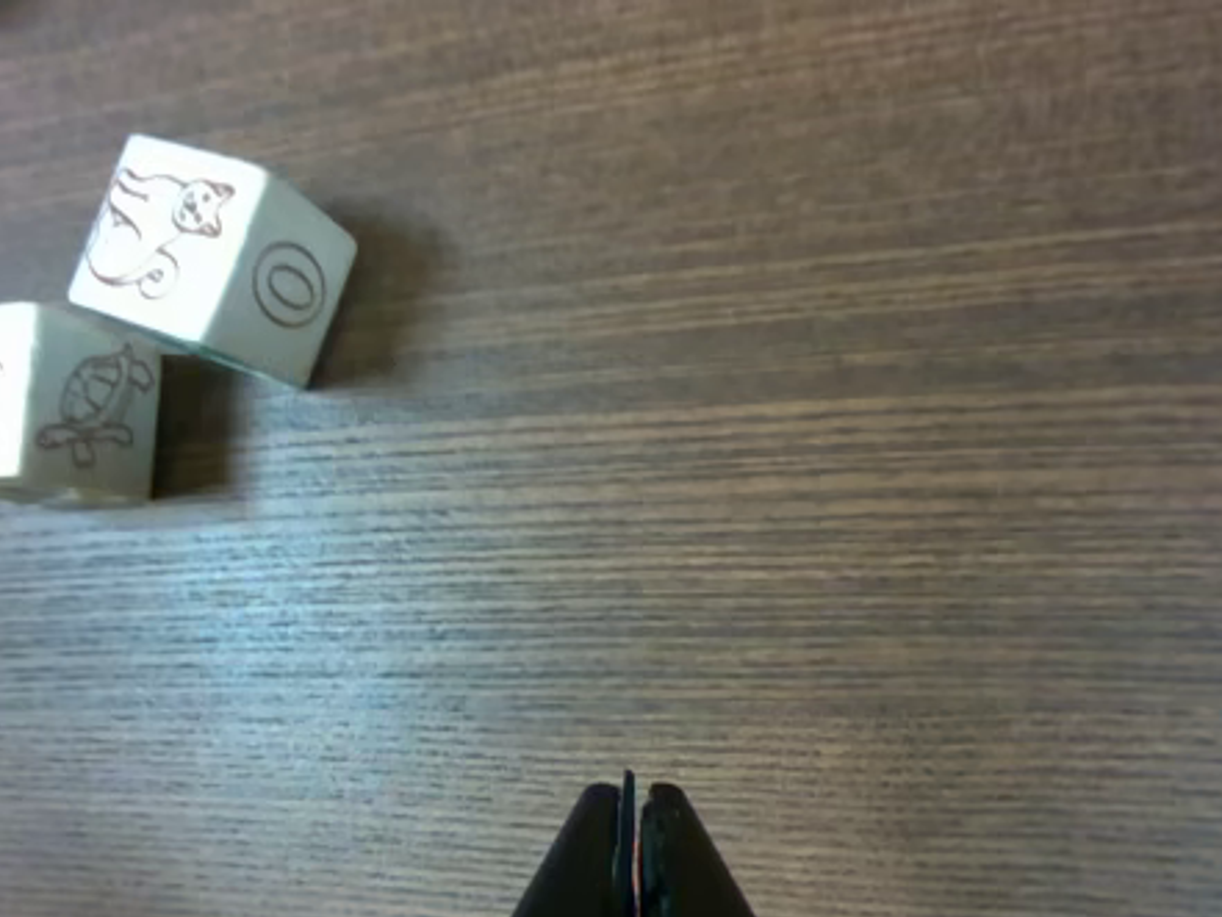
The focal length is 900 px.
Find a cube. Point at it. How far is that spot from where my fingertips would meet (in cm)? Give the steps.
Where the fingertips would meet: pixel (631, 826), depth: about 9.5 cm
Cube: pixel (214, 261), depth: about 14.4 cm
Forward = object depth - fingertip depth = 14.4 - 9.5 = 4.9 cm
Right of the fingertips: about -6.7 cm
Down from the fingertips: about -7.3 cm
Distance = sqrt(forward^2 + right^2 + down^2) = sqrt(4.9^2 + (-6.7)^2 + (-7.3)^2) = 11.1 cm
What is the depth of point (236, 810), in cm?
16.0
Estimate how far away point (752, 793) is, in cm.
14.1
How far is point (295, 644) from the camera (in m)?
0.162
